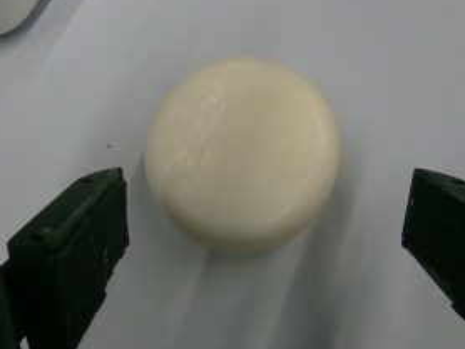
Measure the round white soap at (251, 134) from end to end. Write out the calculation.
True size ~ 6.4 cm
Edges: (199, 240), (285, 68)
Size in pixels = sqrt((285 - 199)**2 + (240 - 68)**2) = 192 px
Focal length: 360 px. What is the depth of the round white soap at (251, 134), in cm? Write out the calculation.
Depth = focal length * true size / size in pixels = 360 * 6.4 / 192 = 12.0 cm
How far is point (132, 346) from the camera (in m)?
0.138
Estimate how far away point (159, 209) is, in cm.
15.1
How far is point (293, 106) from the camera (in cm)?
11.8
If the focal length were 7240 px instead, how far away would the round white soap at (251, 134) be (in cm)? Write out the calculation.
Depth = focal length * true size / size in pixels = 7240 * 6.4 / 192 = 241.3 cm
